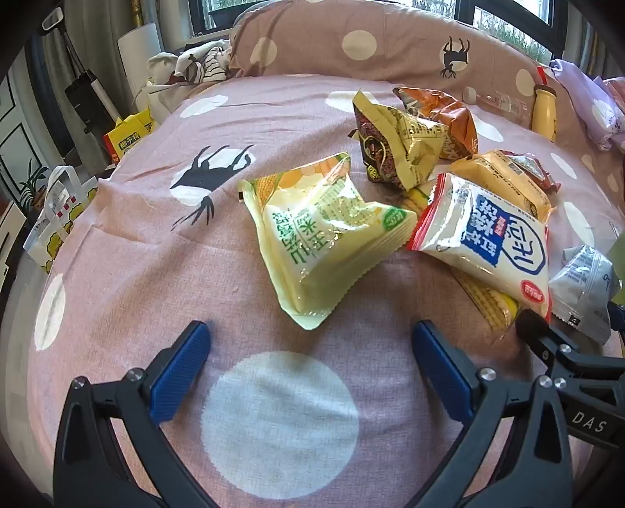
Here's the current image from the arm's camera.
**Question:** Tell me the distance from the camera to the bed @ (164, 242). [mm] Just the number.
**Answer:** 129

**Question:** Compute the depth of pixel (421, 366) in camera coordinates. [mm] Just the number.
**Answer:** 95

**Question:** how far away is pixel (229, 390) from the camera in this shot
[mm] Just the number.
**Answer:** 90

**Question:** Check if pixel (201, 180) is closer to camera than pixel (486, 123).
**Answer:** Yep

